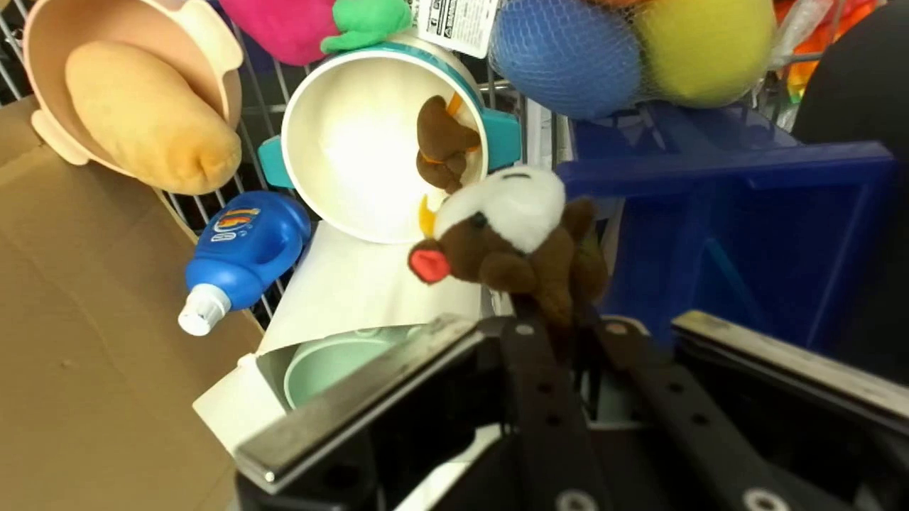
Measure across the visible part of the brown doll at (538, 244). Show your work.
Physical span ≈ 6.0 cm
Edges: (439, 209), (606, 269)
Span in pixels = √((606 - 439)² + (269 - 209)²) = 177 px
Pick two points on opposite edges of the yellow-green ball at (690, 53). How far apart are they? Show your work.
Physical span ≈ 6.6 cm
Edges: (643, 53), (768, 53)
Span in pixels = 768 - 643 = 125 px
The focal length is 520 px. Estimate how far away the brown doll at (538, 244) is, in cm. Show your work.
Distance from the camera = focal length × physical span / span in pixels = 520 × 6.0 / 177 = 17.6 cm
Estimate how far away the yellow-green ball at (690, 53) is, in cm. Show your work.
Distance from the camera = focal length × physical span / span in pixels = 520 × 6.6 / 125 = 27.5 cm
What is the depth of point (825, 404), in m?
0.098
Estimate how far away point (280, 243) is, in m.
0.365
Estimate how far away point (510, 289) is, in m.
0.156
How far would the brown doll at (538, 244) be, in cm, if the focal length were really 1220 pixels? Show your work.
Distance from the camera = focal length × physical span / span in pixels = 1220 × 6.0 / 177 = 41.4 cm
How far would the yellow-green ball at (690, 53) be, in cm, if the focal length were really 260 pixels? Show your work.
Distance from the camera = focal length × physical span / span in pixels = 260 × 6.6 / 125 = 13.7 cm
